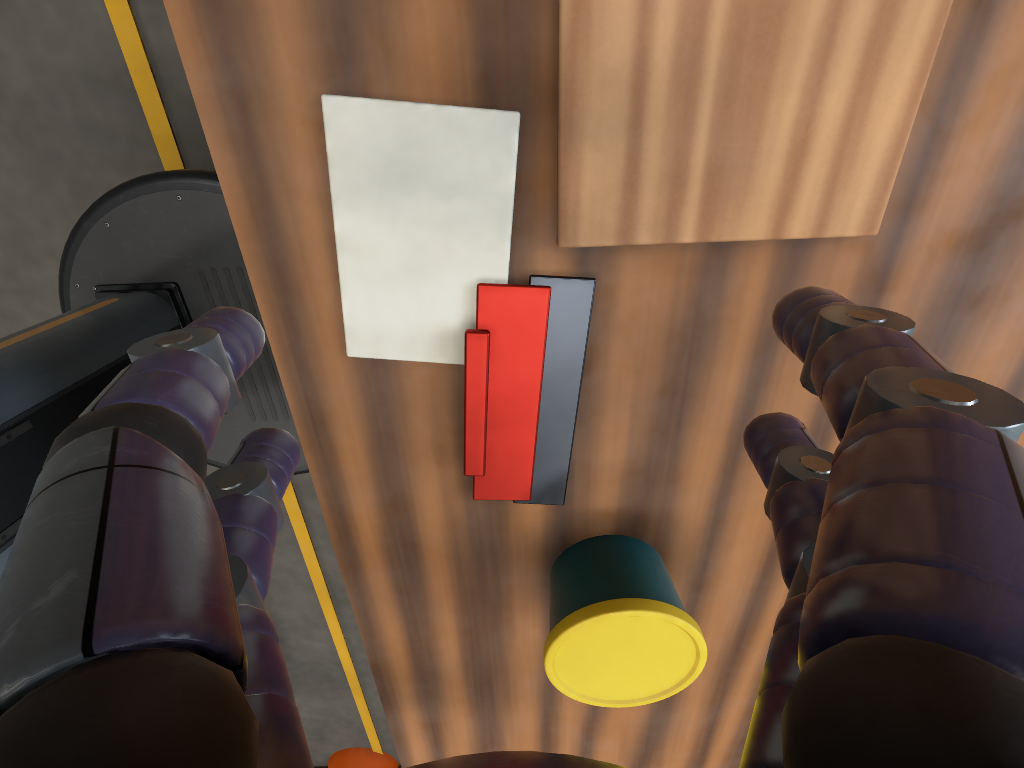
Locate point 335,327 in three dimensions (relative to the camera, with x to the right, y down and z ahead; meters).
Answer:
(-0.100, -0.032, 0.262)

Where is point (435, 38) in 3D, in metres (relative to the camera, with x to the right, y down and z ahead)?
(-0.033, -0.149, 0.199)

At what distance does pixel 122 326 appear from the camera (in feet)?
2.240

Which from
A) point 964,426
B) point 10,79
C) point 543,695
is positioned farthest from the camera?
point 10,79

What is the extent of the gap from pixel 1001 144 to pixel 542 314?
9.04 inches

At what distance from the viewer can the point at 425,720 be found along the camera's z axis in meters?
0.457

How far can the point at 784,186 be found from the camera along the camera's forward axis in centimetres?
21.9

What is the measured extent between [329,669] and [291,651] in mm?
162

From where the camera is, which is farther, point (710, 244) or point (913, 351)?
point (710, 244)

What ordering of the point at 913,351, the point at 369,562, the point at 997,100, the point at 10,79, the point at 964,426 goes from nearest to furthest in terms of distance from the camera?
the point at 964,426 < the point at 913,351 < the point at 997,100 < the point at 369,562 < the point at 10,79

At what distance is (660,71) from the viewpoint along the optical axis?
198 mm

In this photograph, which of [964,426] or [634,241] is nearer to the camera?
[964,426]

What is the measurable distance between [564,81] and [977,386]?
18.8cm

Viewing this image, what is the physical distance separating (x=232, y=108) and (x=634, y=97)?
182 mm

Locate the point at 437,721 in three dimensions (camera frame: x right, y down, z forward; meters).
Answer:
(-0.074, 0.334, 0.458)

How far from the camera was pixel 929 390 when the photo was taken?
0.076m

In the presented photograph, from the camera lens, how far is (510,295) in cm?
24.6

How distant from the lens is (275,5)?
0.636ft

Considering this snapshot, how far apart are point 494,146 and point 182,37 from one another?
5.52 inches

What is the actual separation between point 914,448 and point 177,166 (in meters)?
1.208

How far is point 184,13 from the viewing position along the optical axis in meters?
0.195

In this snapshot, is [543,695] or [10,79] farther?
[10,79]

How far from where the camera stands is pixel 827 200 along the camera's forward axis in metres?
0.222
